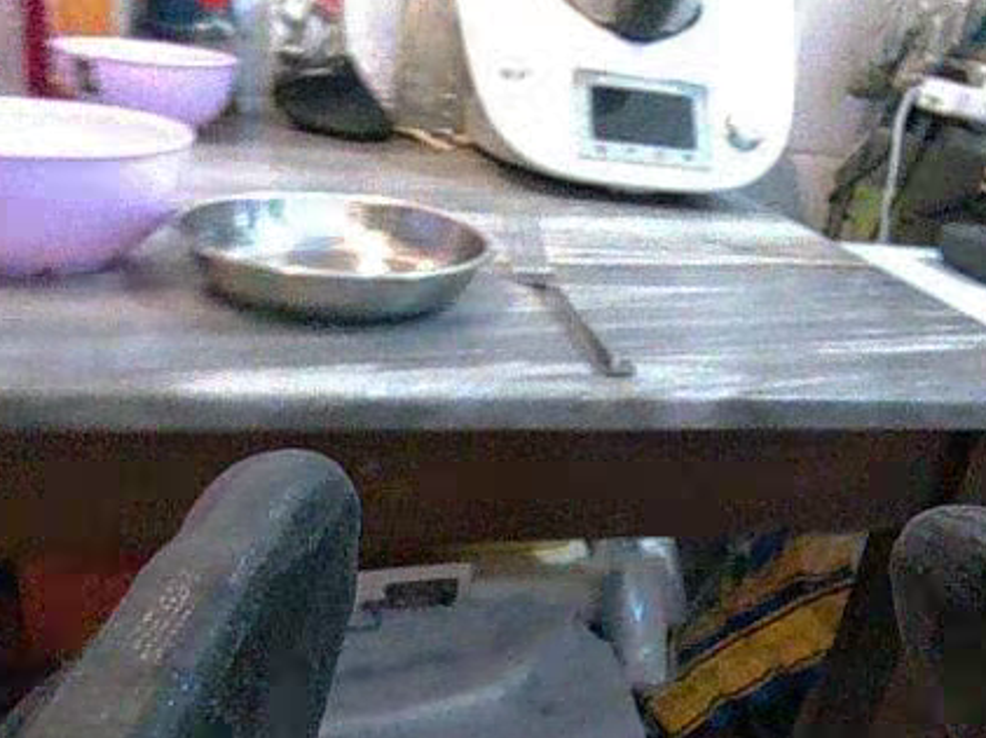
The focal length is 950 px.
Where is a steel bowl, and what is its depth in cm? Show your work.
Location: (279, 244)
Edge pixels: (191, 242), (475, 272)
Apparent size = √((475 − 191)² + (272 − 242)²) = 286 px
Actual size ≈ 13.9 cm
Distance = focal length × actual size ÷ apparent size = 950 × 13.9 ÷ 286 = 46.2 cm
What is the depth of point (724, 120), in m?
0.78
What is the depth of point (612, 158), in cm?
75.0
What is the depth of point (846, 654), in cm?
62.5
